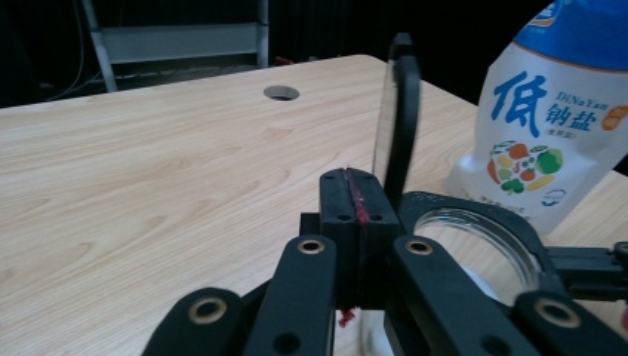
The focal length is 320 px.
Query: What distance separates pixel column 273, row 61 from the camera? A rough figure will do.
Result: approx. 177 cm
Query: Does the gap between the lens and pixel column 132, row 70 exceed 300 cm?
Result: no
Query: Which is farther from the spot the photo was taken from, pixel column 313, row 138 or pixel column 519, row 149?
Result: pixel column 313, row 138
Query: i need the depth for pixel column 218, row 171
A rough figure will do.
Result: approx. 30 cm
